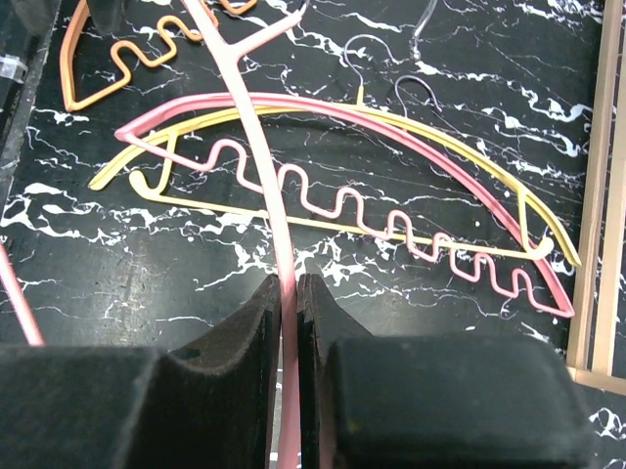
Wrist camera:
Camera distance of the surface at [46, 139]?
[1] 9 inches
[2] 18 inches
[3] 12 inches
3
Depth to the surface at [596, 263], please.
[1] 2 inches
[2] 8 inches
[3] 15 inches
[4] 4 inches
3
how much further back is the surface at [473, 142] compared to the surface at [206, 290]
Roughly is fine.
3 inches
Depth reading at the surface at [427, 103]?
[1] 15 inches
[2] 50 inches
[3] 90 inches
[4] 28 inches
1
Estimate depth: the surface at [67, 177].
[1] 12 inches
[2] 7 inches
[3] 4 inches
1
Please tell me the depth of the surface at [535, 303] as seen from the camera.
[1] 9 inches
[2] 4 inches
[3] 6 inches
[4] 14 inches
4
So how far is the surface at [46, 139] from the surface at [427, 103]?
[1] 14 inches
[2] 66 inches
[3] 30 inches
1
